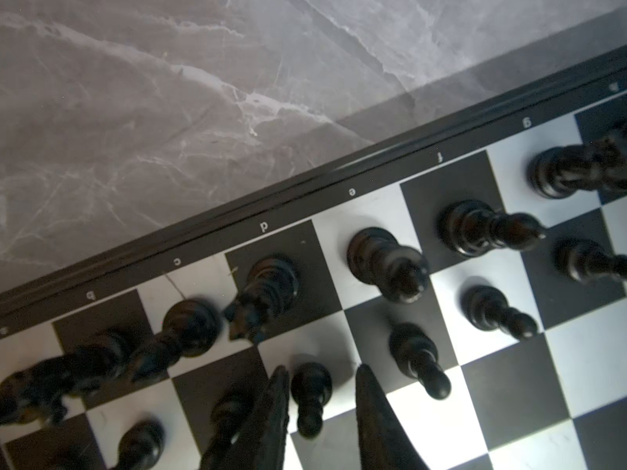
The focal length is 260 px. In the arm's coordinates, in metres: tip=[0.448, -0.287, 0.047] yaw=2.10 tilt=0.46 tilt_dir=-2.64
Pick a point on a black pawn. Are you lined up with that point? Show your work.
Black pawn: pixel (310, 391)
Going straight down, the gripper lands at: (320, 382)
Gap right in the picture ≈ -0.003 m
Gap up in the picture ≈ -0.002 m
Picture right, in the arm's axes = (cos(yaw), sin(yaw)) = (cos(2.10), sin(2.10)) = (-0.505, 0.863)
Picture up, in the arm's axes = (-sin(yaw), cos(yaw)) = (-0.863, -0.505)
Move = gap right × picture right + gap up × picture up = -0.003 × (-0.505, 0.863) + (-0.002) × (-0.863, -0.505) = (0.003, -0.002) m
Goal = tip + move = (0.448, -0.287) + (0.003, -0.002) = (0.451, -0.289) m
Length of the move = √(0.003² + (-0.002)²) = 0.004 m
Lined up (within 0.02 m)? 0.004 < 0.02, so yes
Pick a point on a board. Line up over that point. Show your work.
Board: pixel (607, 366)
Going straight down, the gripper lands at: (320, 382)
Gap right in the picture ≈ 0.114 m
Gap up in the picture ≈ -0.001 m
Picture right, in the arm's axes = (cos(yaw), sin(yaw)) = (cos(2.10), sin(2.10)) = (-0.505, 0.863)
Picture up, in the arm's axes = (-sin(yaw), cos(yaw)) = (-0.863, -0.505)
Move = gap right × picture right + gap up × picture up = 0.114 × (-0.505, 0.863) + (-0.001) × (-0.863, -0.505) = (-0.057, 0.099) m
Goal = tip + move = (0.448, -0.287) + (-0.057, 0.099) = (0.391, -0.188) m
Length of the move = √((-0.057)² + 0.099²) = 0.114 m
Lined up before the move (within 0.02 m)? 0.114 ≥ 0.02, so no
